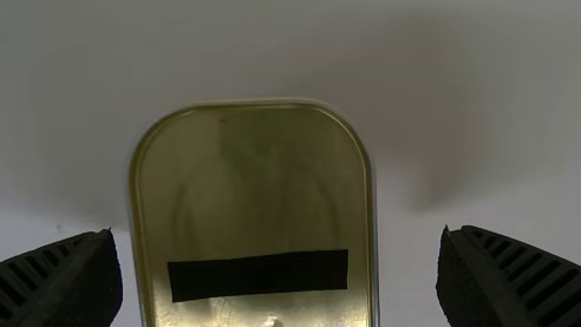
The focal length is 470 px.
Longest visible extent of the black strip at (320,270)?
4.3 cm.

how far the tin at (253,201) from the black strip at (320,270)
2.3 cm.

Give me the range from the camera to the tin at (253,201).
10.9 cm.

